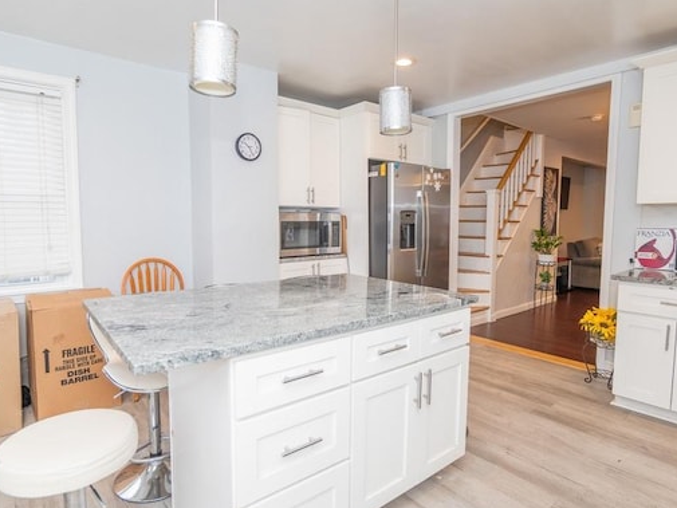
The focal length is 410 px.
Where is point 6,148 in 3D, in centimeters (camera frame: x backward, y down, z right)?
(-266, -72, -225)

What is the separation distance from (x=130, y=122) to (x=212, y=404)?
2.64 meters

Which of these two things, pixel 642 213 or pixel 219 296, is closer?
pixel 219 296

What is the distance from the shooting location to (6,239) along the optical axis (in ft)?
8.82

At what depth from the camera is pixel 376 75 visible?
137 inches

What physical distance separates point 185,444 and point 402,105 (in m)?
1.77

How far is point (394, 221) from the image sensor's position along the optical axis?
381cm

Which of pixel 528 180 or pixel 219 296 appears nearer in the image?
pixel 219 296

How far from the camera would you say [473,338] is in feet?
14.0

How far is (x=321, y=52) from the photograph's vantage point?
297cm

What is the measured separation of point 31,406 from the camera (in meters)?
2.65

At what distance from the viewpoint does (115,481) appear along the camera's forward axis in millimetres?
1907

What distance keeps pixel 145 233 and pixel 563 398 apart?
3364 mm

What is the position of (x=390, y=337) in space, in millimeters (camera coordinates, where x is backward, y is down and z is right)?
(-1616, 329, 205)

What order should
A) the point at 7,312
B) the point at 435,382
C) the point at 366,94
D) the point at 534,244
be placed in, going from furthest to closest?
the point at 534,244, the point at 366,94, the point at 7,312, the point at 435,382

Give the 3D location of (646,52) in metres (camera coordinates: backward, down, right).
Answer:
(-3.04, -1.48, 2.26)

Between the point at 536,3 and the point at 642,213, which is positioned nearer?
the point at 536,3

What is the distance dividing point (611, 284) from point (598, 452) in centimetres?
160

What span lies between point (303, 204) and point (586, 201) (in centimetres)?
727

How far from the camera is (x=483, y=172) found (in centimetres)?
605

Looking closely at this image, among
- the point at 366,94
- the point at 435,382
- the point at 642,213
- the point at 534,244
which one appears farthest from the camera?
the point at 534,244

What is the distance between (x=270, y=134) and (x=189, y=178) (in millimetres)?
782

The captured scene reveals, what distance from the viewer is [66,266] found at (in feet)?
9.51
